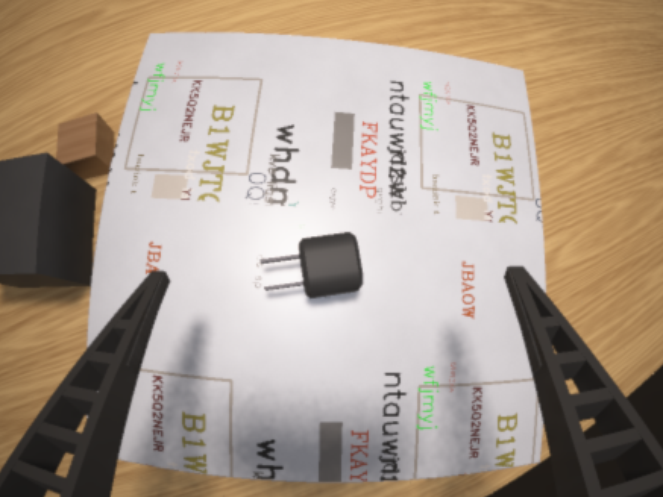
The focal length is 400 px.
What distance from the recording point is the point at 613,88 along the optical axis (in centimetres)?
28.7

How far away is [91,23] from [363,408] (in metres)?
0.348

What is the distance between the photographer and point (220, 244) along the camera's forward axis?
0.657 ft

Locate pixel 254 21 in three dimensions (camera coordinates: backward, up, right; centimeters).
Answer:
(-26.7, 16.9, -6.1)

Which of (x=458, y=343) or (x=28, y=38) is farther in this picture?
(x=28, y=38)

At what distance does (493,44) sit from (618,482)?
686 mm

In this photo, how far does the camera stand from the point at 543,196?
26.0cm

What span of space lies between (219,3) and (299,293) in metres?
0.236

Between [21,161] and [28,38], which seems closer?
[21,161]

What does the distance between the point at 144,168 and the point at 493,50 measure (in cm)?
27.1

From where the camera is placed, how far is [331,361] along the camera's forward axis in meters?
0.194

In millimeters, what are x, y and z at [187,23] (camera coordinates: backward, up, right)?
(-264, 170, -114)

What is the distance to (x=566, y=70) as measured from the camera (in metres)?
0.285

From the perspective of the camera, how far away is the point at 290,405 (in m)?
0.189

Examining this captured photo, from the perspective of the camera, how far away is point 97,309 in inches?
7.43

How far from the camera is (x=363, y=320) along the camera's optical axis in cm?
19.9
